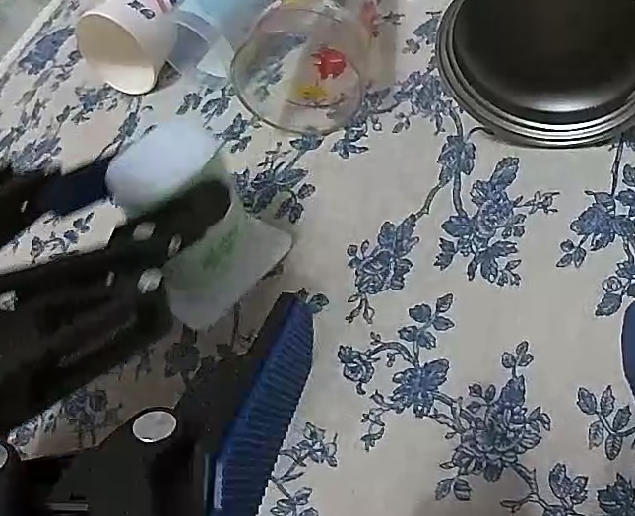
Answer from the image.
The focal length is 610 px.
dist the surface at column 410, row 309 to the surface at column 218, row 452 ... 16.1 cm.
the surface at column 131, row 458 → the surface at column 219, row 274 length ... 18.7 cm.
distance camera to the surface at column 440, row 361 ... 21.8 cm.
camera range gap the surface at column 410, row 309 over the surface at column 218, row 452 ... 15.2 cm.
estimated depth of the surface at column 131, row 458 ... 8.1 cm.
